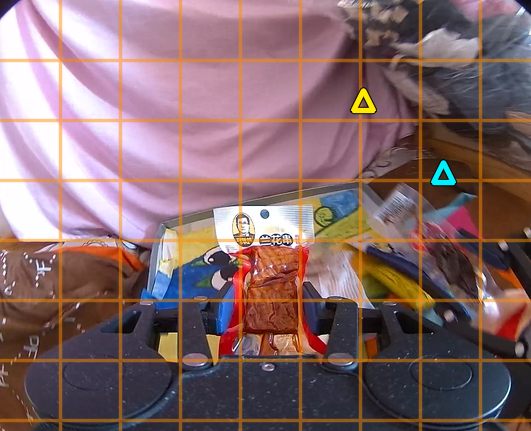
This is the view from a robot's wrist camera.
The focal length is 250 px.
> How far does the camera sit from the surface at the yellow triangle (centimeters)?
45.6 centimetres
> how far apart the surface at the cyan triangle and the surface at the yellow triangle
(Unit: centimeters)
23.7 centimetres
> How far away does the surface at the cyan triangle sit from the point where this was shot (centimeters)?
33.9 centimetres
